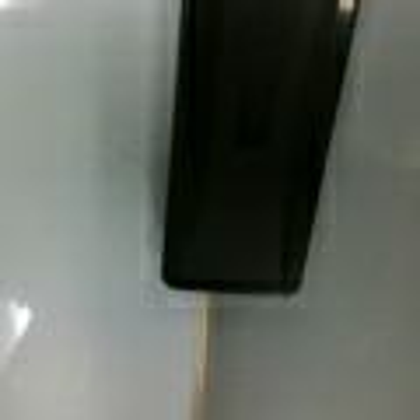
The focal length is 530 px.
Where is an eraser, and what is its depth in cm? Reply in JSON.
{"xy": [250, 148], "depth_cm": 16.2}
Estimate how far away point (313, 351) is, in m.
0.24
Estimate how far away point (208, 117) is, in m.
0.16
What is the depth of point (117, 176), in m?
0.20
